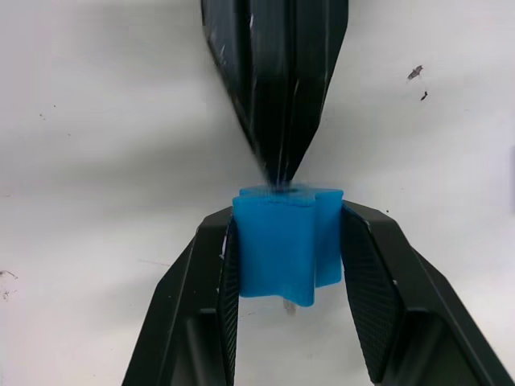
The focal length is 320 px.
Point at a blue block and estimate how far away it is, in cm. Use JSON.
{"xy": [286, 245], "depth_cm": 8.2}
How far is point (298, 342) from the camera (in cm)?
8.8
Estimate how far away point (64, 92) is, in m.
0.099
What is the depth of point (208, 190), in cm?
10.6
